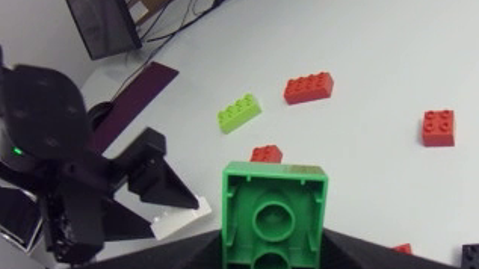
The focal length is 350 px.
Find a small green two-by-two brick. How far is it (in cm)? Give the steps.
Position in the image: (244, 111)
Edge pixels: (220, 125), (256, 101)
Apparent span = √((256 − 220)² + (125 − 101)²) = 43 px
True span ≈ 6.4 cm
Depth = focal length × true span / apparent span = 350 × 6.4 / 43 = 52.1 cm
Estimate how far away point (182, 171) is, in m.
0.507
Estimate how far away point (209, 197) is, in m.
0.437
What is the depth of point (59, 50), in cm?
227.7
